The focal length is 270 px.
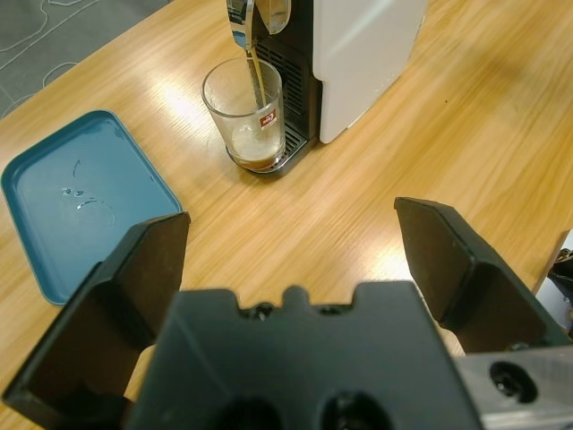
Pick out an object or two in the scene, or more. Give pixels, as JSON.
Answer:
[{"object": "glass", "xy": [243, 115]}]

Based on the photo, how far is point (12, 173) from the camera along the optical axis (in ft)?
1.120

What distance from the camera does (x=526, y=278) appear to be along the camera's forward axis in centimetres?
27.1

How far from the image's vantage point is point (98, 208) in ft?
1.057

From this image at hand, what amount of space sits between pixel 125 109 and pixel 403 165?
39.0 centimetres

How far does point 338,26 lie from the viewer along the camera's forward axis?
209mm

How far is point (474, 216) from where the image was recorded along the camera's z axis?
0.974ft

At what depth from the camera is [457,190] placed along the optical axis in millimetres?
310

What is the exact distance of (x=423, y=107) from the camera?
356mm

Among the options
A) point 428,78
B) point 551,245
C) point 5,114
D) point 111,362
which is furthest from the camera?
point 5,114

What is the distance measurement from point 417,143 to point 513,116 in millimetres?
139

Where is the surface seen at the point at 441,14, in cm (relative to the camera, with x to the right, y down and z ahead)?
(24.3, -35.4, 42.3)

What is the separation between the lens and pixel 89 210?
322 millimetres

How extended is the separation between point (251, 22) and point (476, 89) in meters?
0.334

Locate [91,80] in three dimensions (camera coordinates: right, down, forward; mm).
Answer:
(-310, -235, 405)

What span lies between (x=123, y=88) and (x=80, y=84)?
75mm

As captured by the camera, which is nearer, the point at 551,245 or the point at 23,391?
the point at 23,391

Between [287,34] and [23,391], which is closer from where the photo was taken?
[23,391]
